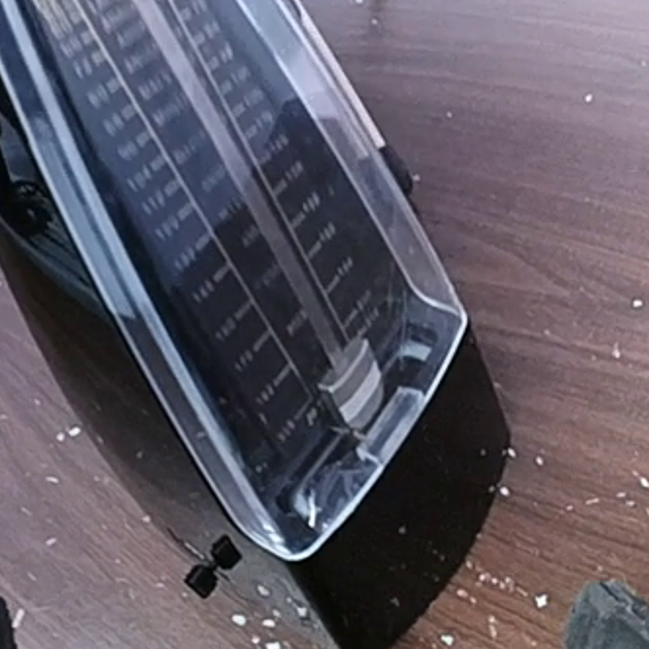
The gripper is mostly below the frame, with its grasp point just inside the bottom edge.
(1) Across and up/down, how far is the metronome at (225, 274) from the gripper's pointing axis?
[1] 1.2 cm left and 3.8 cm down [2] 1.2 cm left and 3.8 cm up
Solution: 2
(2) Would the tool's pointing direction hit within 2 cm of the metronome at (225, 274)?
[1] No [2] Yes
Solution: 1
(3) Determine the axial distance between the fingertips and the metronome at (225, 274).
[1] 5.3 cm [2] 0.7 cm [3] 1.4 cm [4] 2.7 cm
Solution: 1
